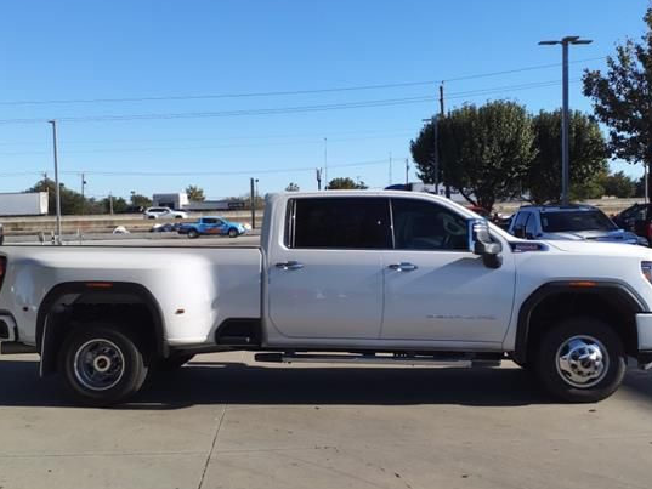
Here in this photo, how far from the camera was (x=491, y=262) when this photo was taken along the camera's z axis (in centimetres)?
612

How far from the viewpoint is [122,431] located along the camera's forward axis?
18.8 feet

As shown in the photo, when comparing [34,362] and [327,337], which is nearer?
[327,337]

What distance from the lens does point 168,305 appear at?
6.17m

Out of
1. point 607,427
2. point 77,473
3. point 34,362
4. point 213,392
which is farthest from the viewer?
point 34,362

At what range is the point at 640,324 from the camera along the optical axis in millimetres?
6125

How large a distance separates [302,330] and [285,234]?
86cm

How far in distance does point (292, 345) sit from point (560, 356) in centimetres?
235

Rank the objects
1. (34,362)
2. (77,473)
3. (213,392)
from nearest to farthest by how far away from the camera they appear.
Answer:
(77,473) → (213,392) → (34,362)

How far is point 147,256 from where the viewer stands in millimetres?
6301

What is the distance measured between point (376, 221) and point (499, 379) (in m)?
2.28

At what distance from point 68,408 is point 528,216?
12877 millimetres

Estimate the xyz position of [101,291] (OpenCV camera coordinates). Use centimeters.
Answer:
(-195, 41, 625)

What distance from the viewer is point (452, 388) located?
22.8ft

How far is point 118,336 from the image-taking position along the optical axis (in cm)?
633

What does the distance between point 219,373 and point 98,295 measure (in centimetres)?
199

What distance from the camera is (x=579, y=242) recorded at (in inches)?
256

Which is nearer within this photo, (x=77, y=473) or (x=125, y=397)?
(x=77, y=473)

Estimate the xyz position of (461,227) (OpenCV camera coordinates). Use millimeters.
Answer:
(1193, -149, 6306)

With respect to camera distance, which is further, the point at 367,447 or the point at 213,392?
the point at 213,392

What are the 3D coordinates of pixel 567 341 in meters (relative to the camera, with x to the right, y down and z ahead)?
(2.10, 0.85, 6.24)

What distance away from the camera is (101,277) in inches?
245

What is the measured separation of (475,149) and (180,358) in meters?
38.8
